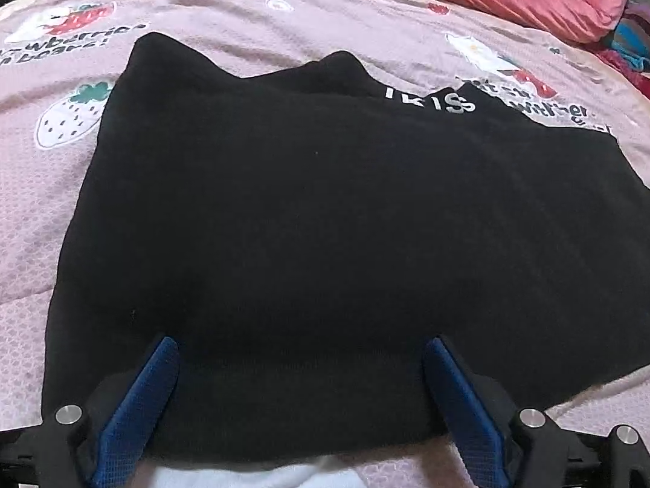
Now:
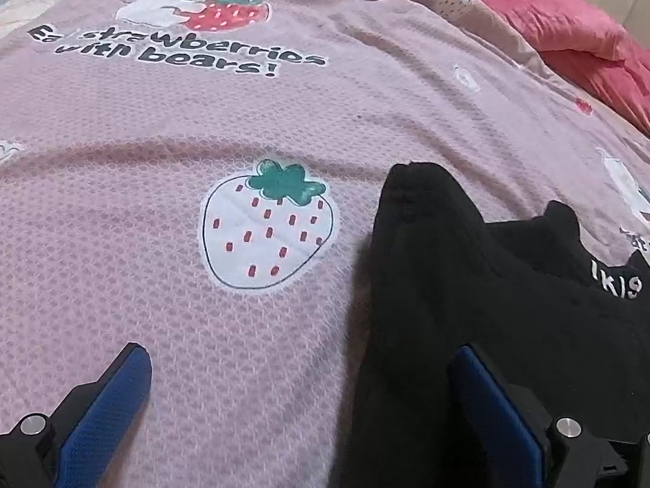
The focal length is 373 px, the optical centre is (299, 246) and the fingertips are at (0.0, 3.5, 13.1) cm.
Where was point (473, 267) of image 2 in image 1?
[201, 90]
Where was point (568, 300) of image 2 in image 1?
[337, 105]
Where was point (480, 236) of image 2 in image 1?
[212, 74]
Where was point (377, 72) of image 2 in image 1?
[188, 20]
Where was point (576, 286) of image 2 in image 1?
[350, 98]
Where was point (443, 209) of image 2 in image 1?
[162, 60]
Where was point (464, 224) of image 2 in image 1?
[189, 68]
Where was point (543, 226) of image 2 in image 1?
[311, 68]
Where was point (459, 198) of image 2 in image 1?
[185, 52]
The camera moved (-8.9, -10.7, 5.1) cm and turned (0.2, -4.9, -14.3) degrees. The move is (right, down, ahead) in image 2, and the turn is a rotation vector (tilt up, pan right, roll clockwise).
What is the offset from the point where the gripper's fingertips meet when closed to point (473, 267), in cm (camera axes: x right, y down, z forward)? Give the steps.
Match in image 1: (201, 90)
Lens distortion: too large to triangulate
Depth ~ 15.1 cm
Right of the camera ~ 7.6 cm
Down from the camera ~ 0.9 cm
Offset = (right, down, depth) - fingertips = (7.6, 0.9, 15.1) - (0.0, 3.5, 13.1) = (7.6, -2.6, 2.0) cm
Is that point where the fingertips would close? no
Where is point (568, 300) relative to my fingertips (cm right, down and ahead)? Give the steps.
Match in image 1: (337, 105)
Lens distortion: too large to triangulate
Depth ~ 16.2 cm
Right of the camera ~ 14.6 cm
Down from the camera ~ 3.0 cm
Offset = (right, down, depth) - fingertips = (14.6, 3.0, 16.2) - (0.0, 3.5, 13.1) = (14.6, -0.5, 3.1) cm
Is that point where the fingertips would close? no
